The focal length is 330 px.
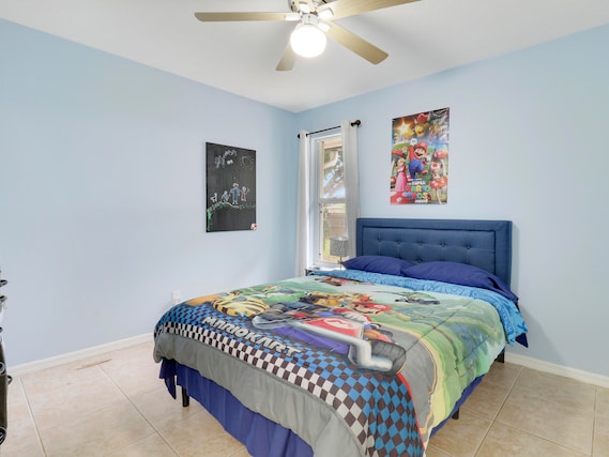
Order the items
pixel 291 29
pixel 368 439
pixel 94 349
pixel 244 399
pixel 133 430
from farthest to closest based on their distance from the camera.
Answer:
pixel 94 349 → pixel 291 29 → pixel 133 430 → pixel 244 399 → pixel 368 439

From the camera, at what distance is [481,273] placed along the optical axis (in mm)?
2562

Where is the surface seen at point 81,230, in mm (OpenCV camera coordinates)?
(-1832, 17, 2830)

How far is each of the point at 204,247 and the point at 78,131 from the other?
5.02 feet

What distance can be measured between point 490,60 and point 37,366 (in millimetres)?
4432

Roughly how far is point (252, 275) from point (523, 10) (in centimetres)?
350

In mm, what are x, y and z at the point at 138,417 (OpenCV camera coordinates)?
(-1006, 1153, 2073)

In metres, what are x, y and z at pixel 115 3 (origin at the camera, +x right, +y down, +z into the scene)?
(-1.23, -1.46, 2.22)

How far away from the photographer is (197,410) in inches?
83.9

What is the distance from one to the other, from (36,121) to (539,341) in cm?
428

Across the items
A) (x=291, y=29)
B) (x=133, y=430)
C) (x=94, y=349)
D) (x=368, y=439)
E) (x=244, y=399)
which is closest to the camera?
(x=368, y=439)

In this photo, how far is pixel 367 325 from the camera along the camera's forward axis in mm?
1679

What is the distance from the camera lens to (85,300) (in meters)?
2.87

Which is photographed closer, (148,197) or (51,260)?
(51,260)

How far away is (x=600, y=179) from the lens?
231 cm

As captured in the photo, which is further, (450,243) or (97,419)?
(450,243)

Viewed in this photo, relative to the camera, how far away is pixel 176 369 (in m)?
2.12

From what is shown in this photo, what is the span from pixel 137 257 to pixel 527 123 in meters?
3.56

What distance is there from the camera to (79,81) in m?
2.79

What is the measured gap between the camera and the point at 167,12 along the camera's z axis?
7.50ft

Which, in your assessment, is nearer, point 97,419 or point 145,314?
point 97,419

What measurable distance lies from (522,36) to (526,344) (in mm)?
2349

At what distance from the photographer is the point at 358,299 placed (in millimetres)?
2230
